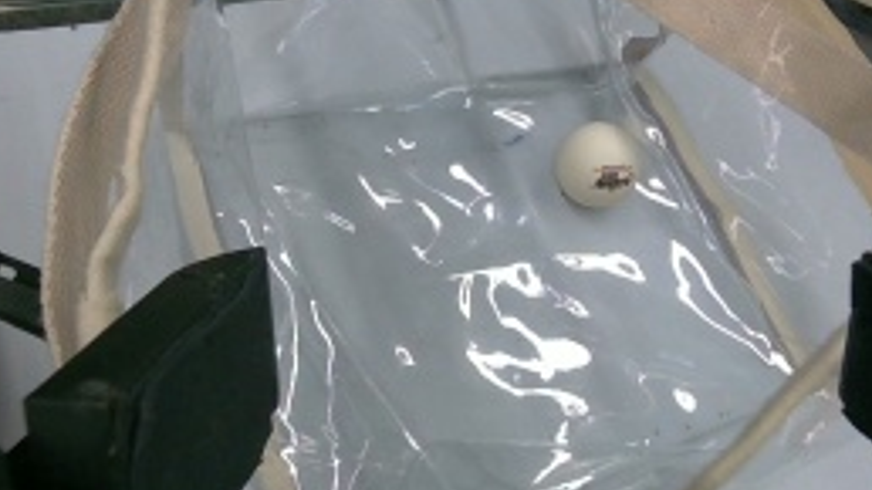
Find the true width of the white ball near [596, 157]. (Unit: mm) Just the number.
39
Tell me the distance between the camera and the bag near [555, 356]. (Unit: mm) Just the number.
320
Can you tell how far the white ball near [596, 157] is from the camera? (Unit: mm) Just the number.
336
